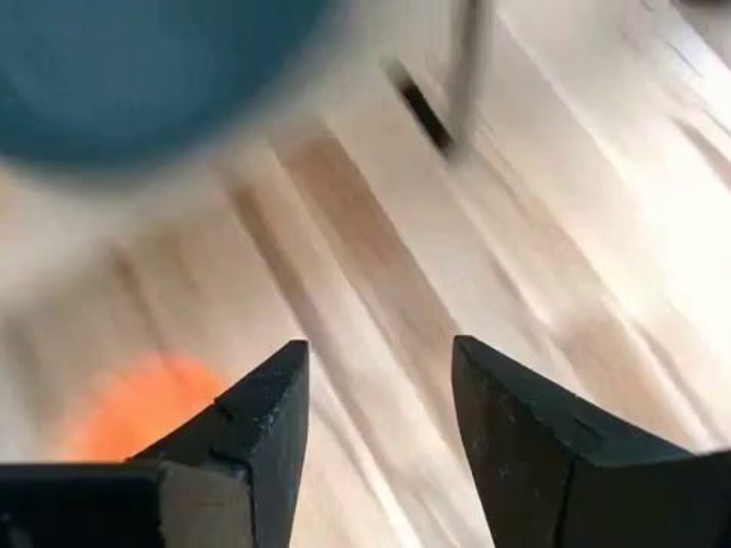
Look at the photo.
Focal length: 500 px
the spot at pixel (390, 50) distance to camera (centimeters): 34.9
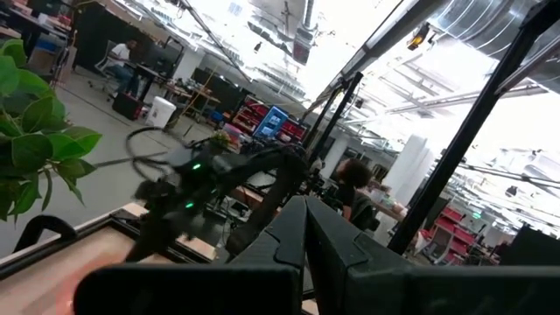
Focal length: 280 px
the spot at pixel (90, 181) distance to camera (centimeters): 231.0
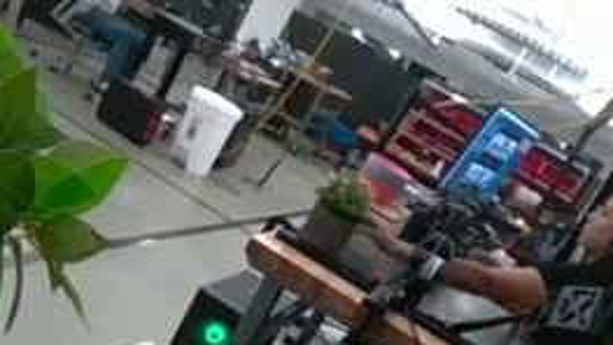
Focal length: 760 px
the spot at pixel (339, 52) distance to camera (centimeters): 475.0
